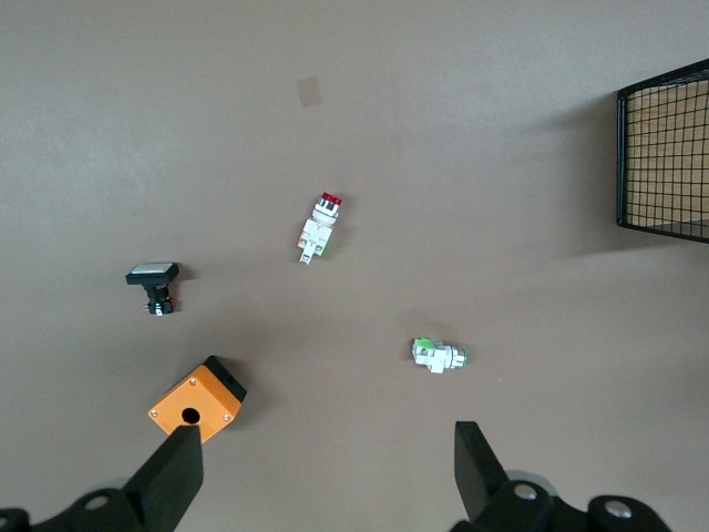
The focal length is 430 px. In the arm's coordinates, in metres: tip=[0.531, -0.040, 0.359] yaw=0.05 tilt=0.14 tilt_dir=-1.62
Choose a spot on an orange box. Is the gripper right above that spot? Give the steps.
Orange box: at (205, 399)
Where the gripper would land: (353, 253)
Gap right in the image: about -0.174 m
Gap up in the image: about -0.157 m
Image right, in the arm's axes = (cos(yaw), sin(yaw)) = (cos(0.05), sin(0.05)) = (0.999, 0.050)
Image up, in the arm's axes = (-sin(yaw), cos(yaw)) = (-0.050, 0.999)
Move = gap right * image right + gap up * image up = -0.174 * (0.999, 0.050) + (-0.157) * (-0.050, 0.999) = (-0.166, -0.166) m
New position = tip + move = (0.531, -0.040) + (-0.166, -0.166) = (0.365, -0.206) m
Distance to move = sqrt((-0.166)^2 + (-0.166)^2) = 0.235 m
Lined up (within 0.02 m)? 0.235 >= 0.02, so no
